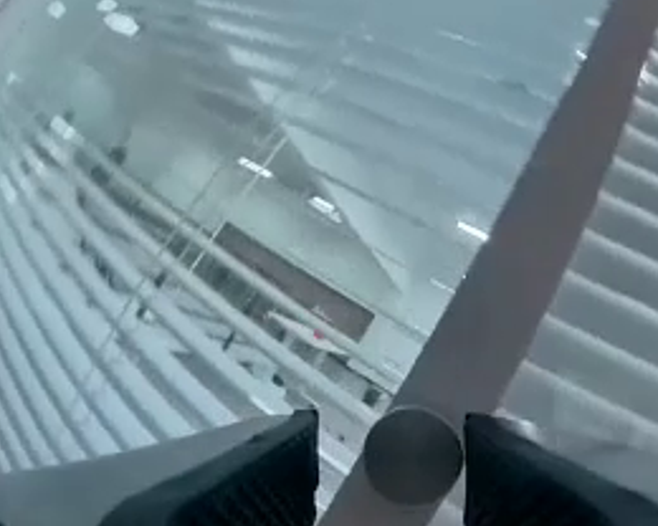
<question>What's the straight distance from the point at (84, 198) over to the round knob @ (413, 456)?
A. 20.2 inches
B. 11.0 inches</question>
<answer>B</answer>
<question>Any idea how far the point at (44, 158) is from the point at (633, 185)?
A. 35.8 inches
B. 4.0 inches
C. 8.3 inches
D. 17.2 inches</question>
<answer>D</answer>
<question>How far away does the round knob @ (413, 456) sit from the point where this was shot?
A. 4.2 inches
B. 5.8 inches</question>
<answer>A</answer>
